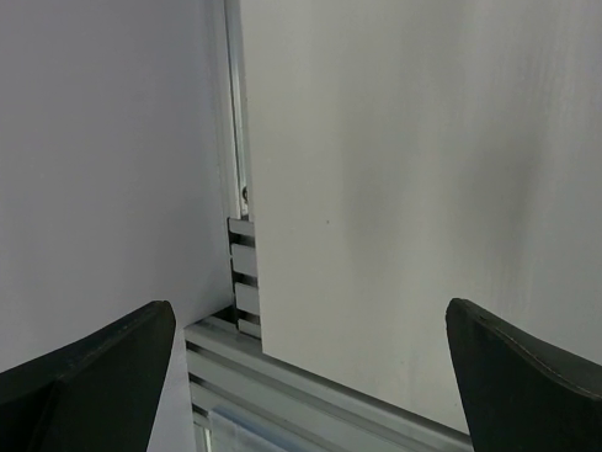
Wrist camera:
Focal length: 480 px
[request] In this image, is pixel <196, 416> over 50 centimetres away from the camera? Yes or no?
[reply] No.
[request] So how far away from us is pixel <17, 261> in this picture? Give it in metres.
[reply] Relative to the camera, pixel <17, 261> sits at a depth of 0.27 metres.
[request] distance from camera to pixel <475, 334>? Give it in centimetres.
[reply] The camera sees pixel <475, 334> at a depth of 12 centimetres.
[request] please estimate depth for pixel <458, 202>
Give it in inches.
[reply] Pixel <458, 202> sits 8 inches from the camera.
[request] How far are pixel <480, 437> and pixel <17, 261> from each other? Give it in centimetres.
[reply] The distance of pixel <480, 437> from pixel <17, 261> is about 26 centimetres.
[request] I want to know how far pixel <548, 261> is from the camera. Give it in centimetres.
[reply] Pixel <548, 261> is at a depth of 19 centimetres.
